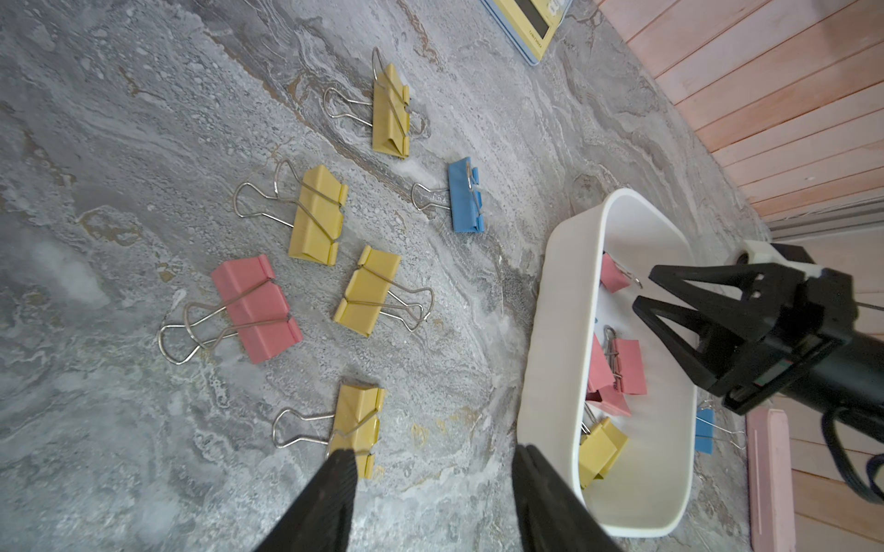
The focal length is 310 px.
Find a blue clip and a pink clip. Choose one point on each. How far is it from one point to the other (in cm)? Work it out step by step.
Blue clip: pixel (468, 221), depth ~ 23.2 cm
Pink clip: pixel (241, 274), depth ~ 15.6 cm
Gap in the image plane ~ 12.8 cm
Depth gap = 23.2 - 15.6 = 7.6 cm
Total distance = sqrt(gap in the image plane**2 + depth gap**2) = sqrt(12.8**2 + 7.6**2) = 14.9 cm
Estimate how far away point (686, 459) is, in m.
0.262
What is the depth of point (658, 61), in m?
0.447
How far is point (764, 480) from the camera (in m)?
0.457
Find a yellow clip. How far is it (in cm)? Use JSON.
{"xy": [360, 401], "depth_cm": 17.6}
